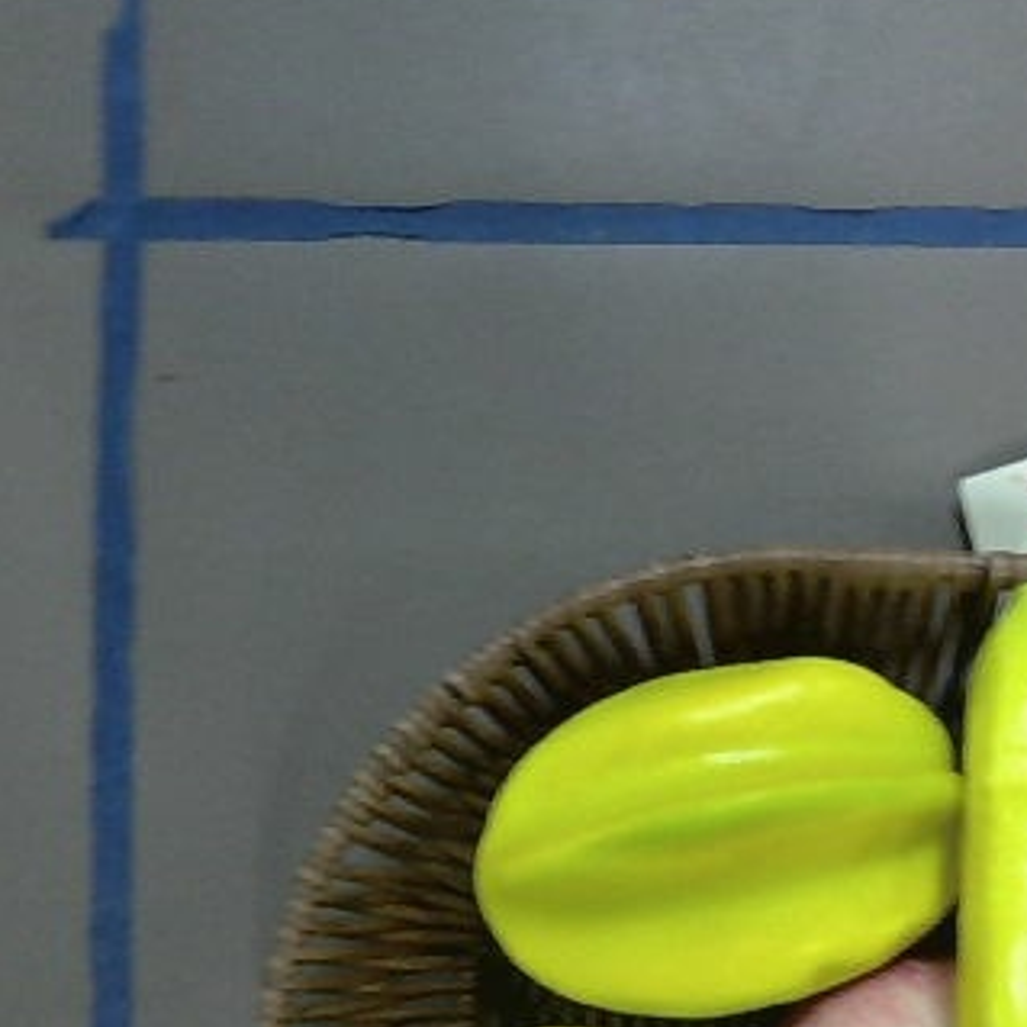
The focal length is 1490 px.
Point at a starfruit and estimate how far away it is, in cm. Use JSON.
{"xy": [725, 838], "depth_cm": 29.3}
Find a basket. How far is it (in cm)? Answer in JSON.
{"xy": [387, 989], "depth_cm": 33.2}
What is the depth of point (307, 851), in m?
0.35
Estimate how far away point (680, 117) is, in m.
0.36
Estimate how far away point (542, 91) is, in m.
0.36
